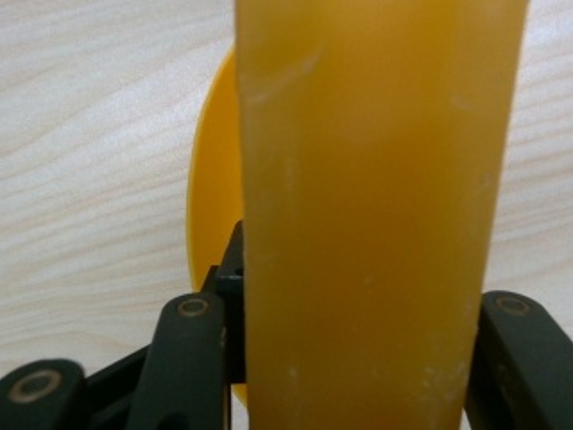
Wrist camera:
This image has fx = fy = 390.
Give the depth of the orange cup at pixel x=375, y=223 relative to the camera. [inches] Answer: 2.1 inches
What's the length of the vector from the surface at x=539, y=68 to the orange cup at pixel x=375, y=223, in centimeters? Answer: 14.1 centimeters
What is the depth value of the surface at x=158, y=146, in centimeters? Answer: 16.1 centimeters
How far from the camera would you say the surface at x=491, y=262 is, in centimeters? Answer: 15.9 centimeters
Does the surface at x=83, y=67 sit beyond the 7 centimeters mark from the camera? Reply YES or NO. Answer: YES
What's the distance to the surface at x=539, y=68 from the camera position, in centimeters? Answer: 14.8 centimeters
